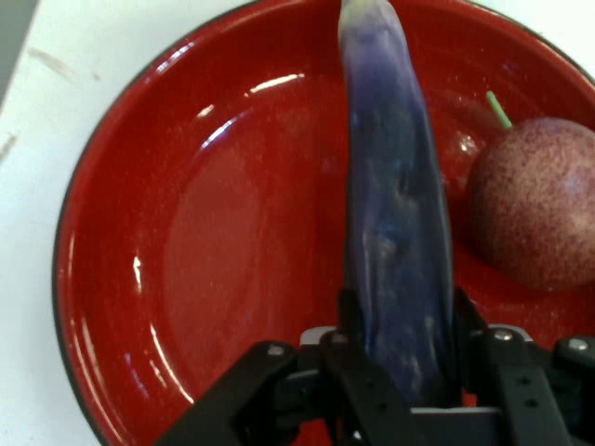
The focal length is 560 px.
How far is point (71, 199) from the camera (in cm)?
23.3
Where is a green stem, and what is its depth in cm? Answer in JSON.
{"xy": [499, 110], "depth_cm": 22.7}
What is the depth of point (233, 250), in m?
0.256
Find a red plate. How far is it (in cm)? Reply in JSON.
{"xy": [187, 233], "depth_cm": 25.9}
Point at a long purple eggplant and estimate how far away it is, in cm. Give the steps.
Position in the image: (395, 205)
Endpoints: (347, 206), (444, 200)
Apparent size = √((444 - 347)² + (206 - 200)²) = 97 px
Actual size ≈ 3.0 cm
Distance from the camera = focal length · actual size / apparent size = 560 · 3.0 / 97 = 17.3 cm
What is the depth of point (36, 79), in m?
0.298
